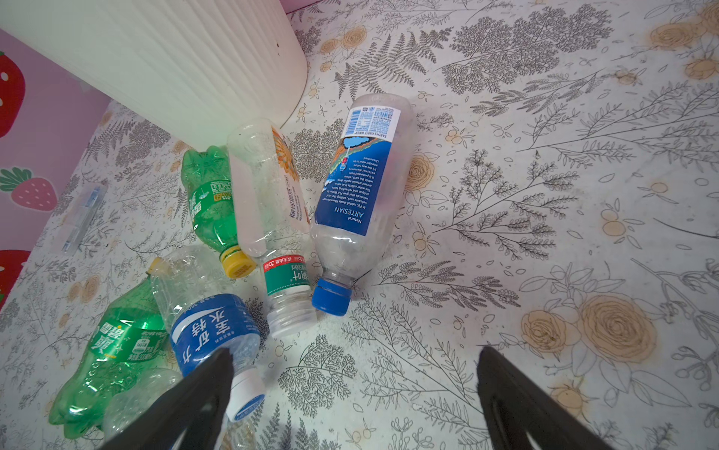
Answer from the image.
How much left-right adjustment before the fingers are lined up with the white cap (cm)?
Answer:
Around 8.2 cm left.
Would you say the end effector should go up or down, in its camera view, to point directly at the white cap?
Answer:
It's down.
Could you estimate how far the blue-capped bottle at (360, 197) is from the fingertips of the gripper (cm)?
Answer:
It measures 11.8 cm.
Move the jaws to point at the green bottle at (206, 167): how far each way (cm)?
Answer:
You'd go 16.8 cm left and 0.7 cm up.
Does reaching the white-capped bottle at (270, 211) mean moving the hand left or right?
Answer:
left
Question for the scene: gripper goes 10 cm ahead in its facing direction — is the green bottle at (206, 167) still beyond it? Answer yes or no.
Answer:
Yes.
